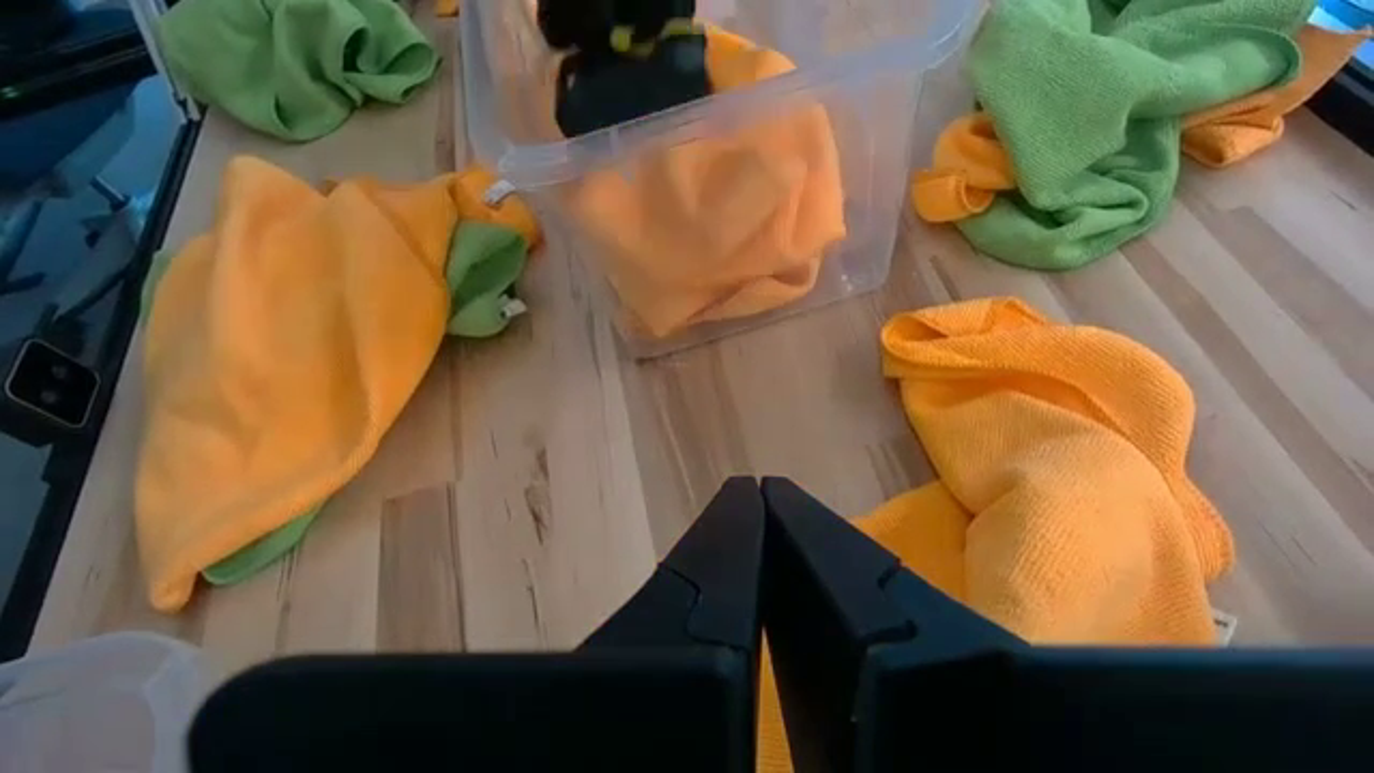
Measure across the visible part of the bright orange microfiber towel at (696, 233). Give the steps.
Actual size ~ 10.8 cm
Endpoints: (601, 264), (840, 188)
Apparent size = sqrt((840 - 601)**2 + (264 - 188)**2) = 251 px
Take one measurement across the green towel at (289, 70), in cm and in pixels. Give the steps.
Actual size ~ 21.7 cm
Endpoints: (170, 70), (434, 70)
Apparent size = 434 - 170 = 264 px
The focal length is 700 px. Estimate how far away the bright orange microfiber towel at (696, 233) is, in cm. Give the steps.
Distance = focal length * actual size / apparent size = 700 * 10.8 / 251 = 30.1 cm
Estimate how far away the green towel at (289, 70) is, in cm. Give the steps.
Distance = focal length * actual size / apparent size = 700 * 21.7 / 264 = 57.5 cm
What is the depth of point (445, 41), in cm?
60.2
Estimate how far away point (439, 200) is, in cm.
39.3
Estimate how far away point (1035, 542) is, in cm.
22.6
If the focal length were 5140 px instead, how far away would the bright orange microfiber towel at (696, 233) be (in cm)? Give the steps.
Distance = focal length * actual size / apparent size = 5140 * 10.8 / 251 = 221.2 cm
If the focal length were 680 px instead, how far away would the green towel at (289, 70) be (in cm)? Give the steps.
Distance = focal length * actual size / apparent size = 680 * 21.7 / 264 = 55.9 cm
